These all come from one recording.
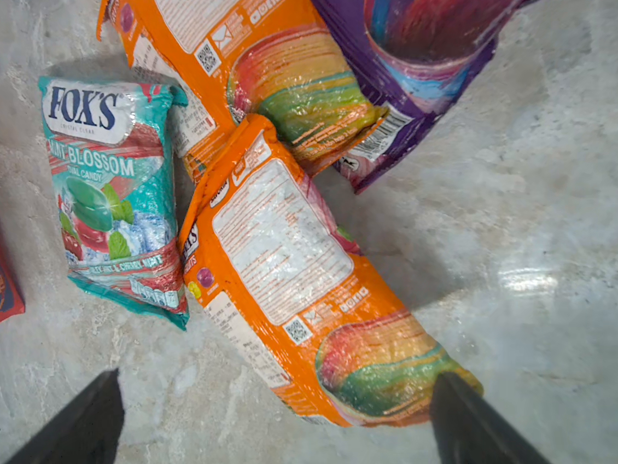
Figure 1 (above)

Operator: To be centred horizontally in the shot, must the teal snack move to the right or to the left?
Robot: right
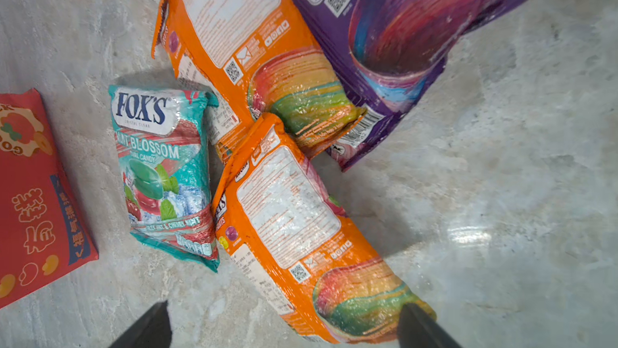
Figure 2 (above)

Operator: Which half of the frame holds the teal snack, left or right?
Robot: left
